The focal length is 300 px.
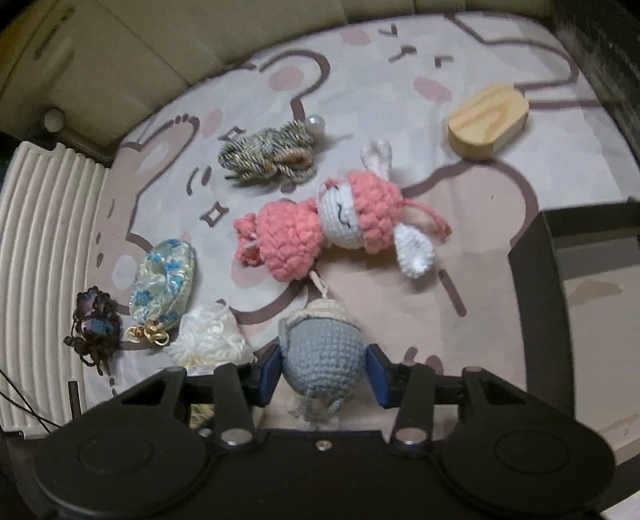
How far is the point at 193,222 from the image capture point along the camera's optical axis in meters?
0.284

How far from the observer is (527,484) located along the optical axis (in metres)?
0.035

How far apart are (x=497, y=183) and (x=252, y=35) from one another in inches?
13.84

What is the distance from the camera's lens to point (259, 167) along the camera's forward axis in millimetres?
233

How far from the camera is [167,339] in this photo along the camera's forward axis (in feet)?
0.807

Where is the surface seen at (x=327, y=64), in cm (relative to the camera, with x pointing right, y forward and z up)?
(0.1, 27.8, 24.4)

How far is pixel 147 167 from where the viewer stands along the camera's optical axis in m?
0.351

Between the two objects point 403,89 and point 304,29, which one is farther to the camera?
point 304,29

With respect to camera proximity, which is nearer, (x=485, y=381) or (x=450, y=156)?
(x=485, y=381)

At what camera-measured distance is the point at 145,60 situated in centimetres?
28.2

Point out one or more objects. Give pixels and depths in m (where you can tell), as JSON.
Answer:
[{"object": "grey crochet toy", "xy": [324, 352], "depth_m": 0.122}, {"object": "pink crochet bunny doll", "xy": [332, 224], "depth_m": 0.185}, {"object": "rounded wooden block", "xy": [488, 120], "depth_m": 0.187}, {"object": "gold-and-grey braided cord ornament", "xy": [268, 156]}]

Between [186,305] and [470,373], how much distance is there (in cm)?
25.1

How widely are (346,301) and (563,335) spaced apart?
145mm

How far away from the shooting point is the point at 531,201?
18.4 cm

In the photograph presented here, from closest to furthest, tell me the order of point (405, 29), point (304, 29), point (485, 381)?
1. point (485, 381)
2. point (405, 29)
3. point (304, 29)

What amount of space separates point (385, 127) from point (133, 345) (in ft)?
1.139

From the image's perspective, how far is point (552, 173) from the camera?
18.2 cm

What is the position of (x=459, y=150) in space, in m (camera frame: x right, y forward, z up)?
(0.106, 0.205, 0.102)
